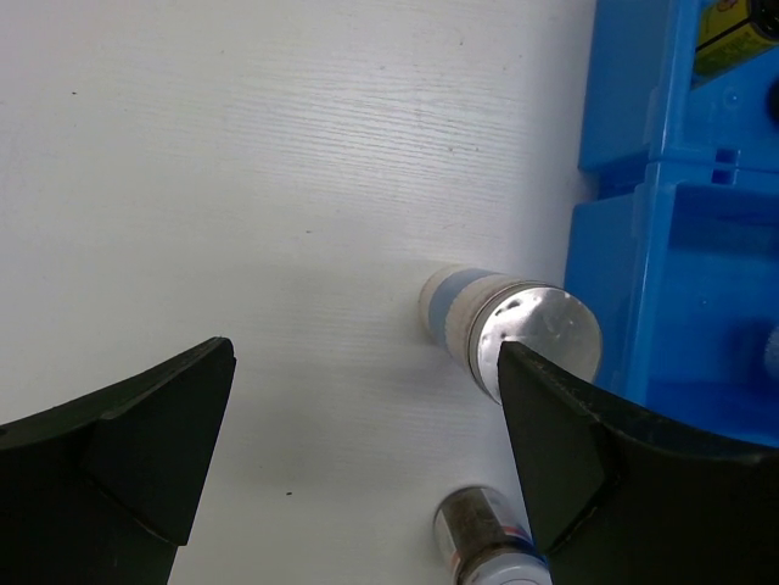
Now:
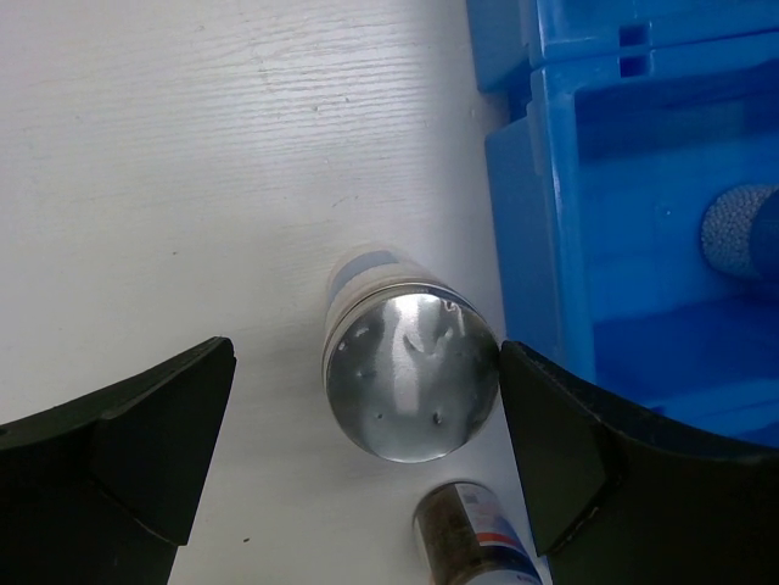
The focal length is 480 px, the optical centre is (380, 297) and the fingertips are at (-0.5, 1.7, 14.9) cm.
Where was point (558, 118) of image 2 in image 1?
[661, 200]
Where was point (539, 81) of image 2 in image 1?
[654, 170]
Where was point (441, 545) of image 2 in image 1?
[468, 530]
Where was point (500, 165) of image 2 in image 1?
[588, 229]
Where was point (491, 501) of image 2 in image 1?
[507, 505]
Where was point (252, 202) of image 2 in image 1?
[381, 208]
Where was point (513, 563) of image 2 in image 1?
[528, 551]
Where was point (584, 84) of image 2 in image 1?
[685, 180]
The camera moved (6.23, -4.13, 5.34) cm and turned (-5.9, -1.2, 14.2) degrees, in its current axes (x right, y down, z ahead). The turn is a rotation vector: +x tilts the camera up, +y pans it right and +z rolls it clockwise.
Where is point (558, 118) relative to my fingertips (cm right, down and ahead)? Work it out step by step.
In image 1: (661, 200)
Lens distortion: small
With the camera's turn undone = (661, 200) rotated by (5.9, 1.2, -14.2) degrees = (644, 75)
Shift in x = 644 - 558 = 86 px
Pixels from centre = 644 - 380 = 264 px
Depth = (focal length * move right - pixels from centre * move ahead) / shift = (480 * 6.23 - 264 * 5.34) / 86 = (2990.4 - 1409.76) / 86 = 1580.64 / 86 = 18.4 cm
Right of the camera = (x - centre x) * depth / focal length = (558 - 380) * 18.4 / 480 = 6.8 cm
Down from the camera = (y - centre y) * depth / focal length = (118 - 297) * 18.4 / 480 = -6.9 cm
From the fingertips = (right, down, depth) - fingertips = (6.8, -6.9, 18.4) - (-0.5, 1.7, 14.9) = (7.3, -8.6, 3.5) cm
Between the fingers? no
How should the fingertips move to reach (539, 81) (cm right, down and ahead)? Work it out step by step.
In image 1: (654, 170)
Lens distortion: small
With the camera's turn undone = (654, 170) rotated by (5.9, 1.2, -14.2) degrees = (631, 45)
Shift in x = 631 - 539 = 92 px
Pixels from centre = 631 - 380 = 251 px
Depth = (focal length * move right - pixels from centre * move ahead) / shift = (480 * 6.23 - 251 * 5.34) / 92 = (2990.4 - 1340.34) / 92 = 1650.06 / 92 = 17.9 cm
Right of the camera = (x - centre x) * depth / focal length = (539 - 380) * 17.9 / 480 = 5.9 cm
Down from the camera = (y - centre y) * depth / focal length = (81 - 297) * 17.9 / 480 = -8.1 cm
From the fingertips = (right, down, depth) - fingertips = (5.9, -8.1, 17.9) - (-0.5, 1.7, 14.9) = (6.4, -9.8, 3.0) cm
Between the fingers? no
